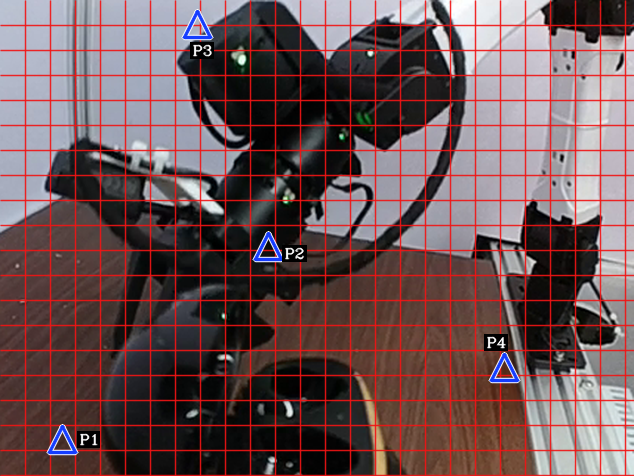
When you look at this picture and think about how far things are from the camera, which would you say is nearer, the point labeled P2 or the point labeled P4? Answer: the point labeled P2
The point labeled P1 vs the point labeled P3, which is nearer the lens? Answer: the point labeled P1
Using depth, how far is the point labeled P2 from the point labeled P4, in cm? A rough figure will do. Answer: 33 cm
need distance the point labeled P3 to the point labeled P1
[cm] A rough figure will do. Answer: 63 cm
